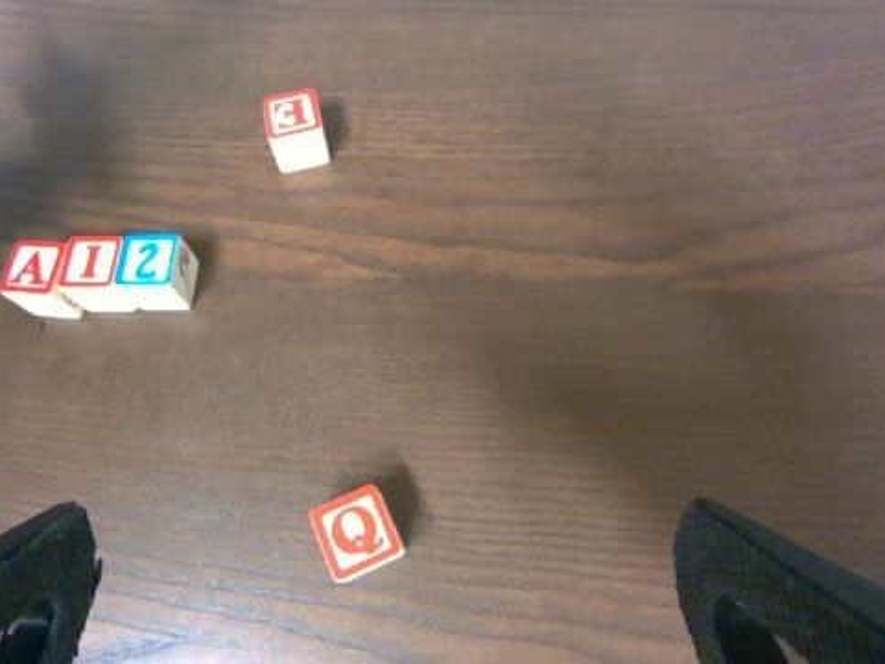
(1) Does a 2 centimetres opening suffice to grasp the pale block seen at (157, 264) across its width? Answer yes or no.
Solution: no
(2) how far away is the letter block seen at (89, 284) from the camera in this shot
Round it.
Solution: The distance between the lens and the letter block seen at (89, 284) is 30 centimetres.
(3) For a two-finger grasp, how wide is the cube seen at (294, 120)? Round it.
Solution: Side to side, the width of the cube seen at (294, 120) is about 3 centimetres.
(4) Depth to the cube seen at (294, 120), please. Round it.
Solution: In camera coordinates, the cube seen at (294, 120) has a depth of 32 centimetres.
(5) what is distance of the pale block seen at (157, 264) to the camera
Round it.
Solution: In camera coordinates, the pale block seen at (157, 264) has a depth of 30 centimetres.
